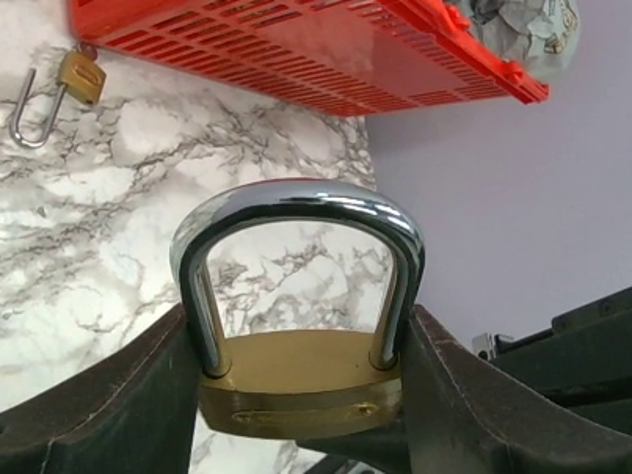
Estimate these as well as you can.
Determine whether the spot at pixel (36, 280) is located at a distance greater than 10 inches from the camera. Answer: yes
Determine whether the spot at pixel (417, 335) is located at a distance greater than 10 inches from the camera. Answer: no
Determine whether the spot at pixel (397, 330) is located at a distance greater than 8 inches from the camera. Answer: no
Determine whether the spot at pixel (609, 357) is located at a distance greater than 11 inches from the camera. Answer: no
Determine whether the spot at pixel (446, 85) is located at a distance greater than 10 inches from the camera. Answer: yes
